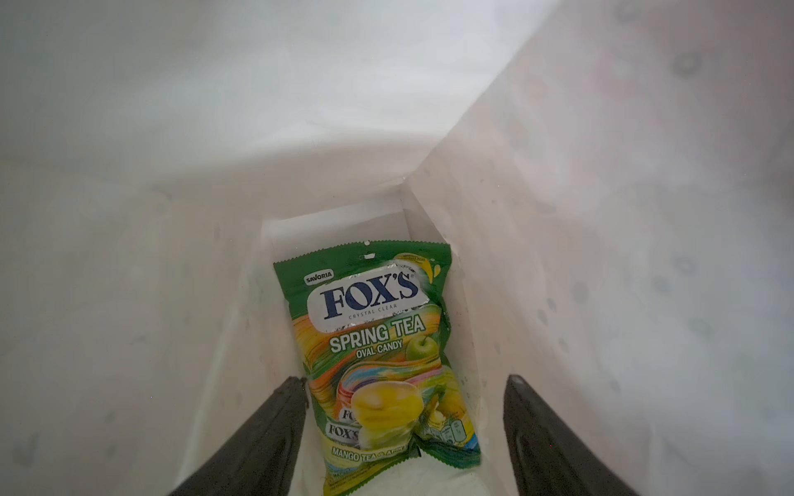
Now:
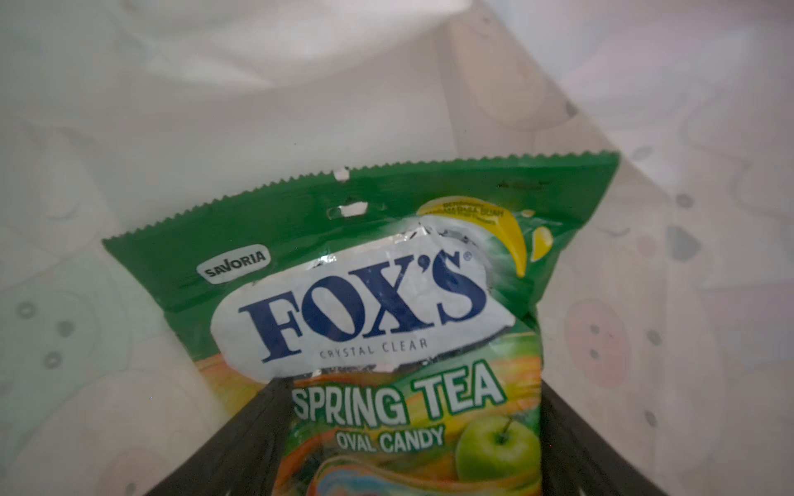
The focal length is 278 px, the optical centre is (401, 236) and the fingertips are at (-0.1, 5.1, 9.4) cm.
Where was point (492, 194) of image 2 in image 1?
[419, 253]
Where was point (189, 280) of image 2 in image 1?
[298, 283]
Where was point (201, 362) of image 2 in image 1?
[301, 320]
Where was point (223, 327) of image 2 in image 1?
[312, 301]
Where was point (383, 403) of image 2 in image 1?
[379, 331]
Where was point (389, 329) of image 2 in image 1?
[381, 302]
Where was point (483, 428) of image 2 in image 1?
[416, 340]
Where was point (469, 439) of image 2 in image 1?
[411, 344]
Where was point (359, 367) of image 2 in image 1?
[368, 320]
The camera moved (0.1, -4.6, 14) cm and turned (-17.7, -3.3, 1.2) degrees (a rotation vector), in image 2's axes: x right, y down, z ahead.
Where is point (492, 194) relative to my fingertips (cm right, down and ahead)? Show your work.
Same point in image 1: (419, 253)
Lens distortion: small
Corrected for the turn = (419, 253) rotated by (17.7, 3.3, -1.2) degrees = (436, 165)
Parallax in x = 436 - 492 = -56 px
Pixels from centre = 436 - 401 = 35 px
Depth = (focal length * move right - pixels from centre * move ahead) / parallax = (278 * 0.1 - 35 * 14) / (-56) = (27.8 - 490) / (-56) = -462.2 / (-56) = 8.3 cm
Right of the camera = (x - centre x) * depth / focal length = (492 - 401) * 8.3 / 278 = 2.7 cm
Down from the camera = (y - centre y) * depth / focal length = (194 - 236) * 8.3 / 278 = -1.3 cm
From the fingertips = (right, down, depth) - fingertips = (2.7, -1.3, 8.3) - (-0.1, 5.1, 9.4) = (2.8, -6.4, -1.1) cm
Between the fingers? no
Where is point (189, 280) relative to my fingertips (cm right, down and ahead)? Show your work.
Same point in image 1: (298, 283)
Lens distortion: small
Corrected for the turn = (298, 283) rotated by (17.7, 3.3, -1.2) degrees = (316, 198)
Parallax in x = 316 - 189 = 127 px
Pixels from centre = 316 - 401 = -85 px
Depth = (focal length * move right - pixels from centre * move ahead) / parallax = (278 * 0.1 - (-85) * 14) / 127 = (27.8 - (-1190)) / 127 = 1217.8 / 127 = 9.6 cm
Right of the camera = (x - centre x) * depth / focal length = (189 - 401) * 9.6 / 278 = -7.3 cm
Down from the camera = (y - centre y) * depth / focal length = (280 - 236) * 9.6 / 278 = 1.5 cm
From the fingertips = (right, down, depth) - fingertips = (-7.3, 1.5, 9.6) - (-0.1, 5.1, 9.4) = (-7.2, -3.6, 0.2) cm
Between the fingers? no
